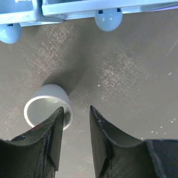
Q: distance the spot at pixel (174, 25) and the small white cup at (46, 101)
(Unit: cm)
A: Approximately 15.1 centimeters
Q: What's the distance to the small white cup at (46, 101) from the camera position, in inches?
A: Approximately 6.2 inches
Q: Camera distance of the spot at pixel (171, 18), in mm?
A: Approximately 142 millimeters
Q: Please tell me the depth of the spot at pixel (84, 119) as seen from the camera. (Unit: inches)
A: Approximately 7.2 inches
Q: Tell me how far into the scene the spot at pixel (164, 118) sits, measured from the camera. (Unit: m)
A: Approximately 0.188 meters
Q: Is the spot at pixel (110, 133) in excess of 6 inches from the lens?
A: No
